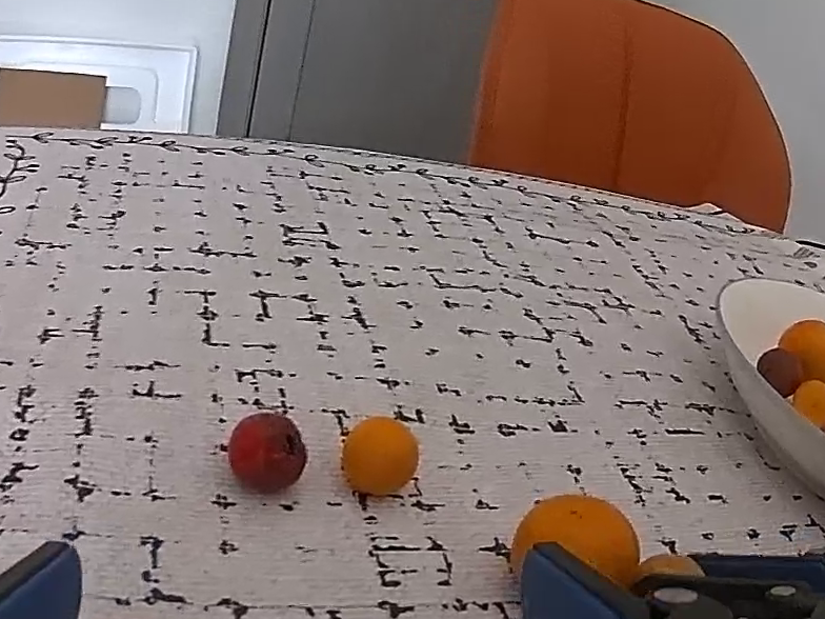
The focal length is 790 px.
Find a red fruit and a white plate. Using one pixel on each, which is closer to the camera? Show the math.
Red fruit: at (268, 455), depth ≈ 23.2 cm
White plate: at (753, 313), depth ≈ 36.6 cm
Compare the depths: 23.2 < 36.6
Closer to the camera: red fruit
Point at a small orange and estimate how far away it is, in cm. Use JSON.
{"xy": [584, 526], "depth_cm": 20.8}
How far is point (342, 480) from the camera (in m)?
0.253
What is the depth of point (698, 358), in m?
0.369
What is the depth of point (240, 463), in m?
0.234
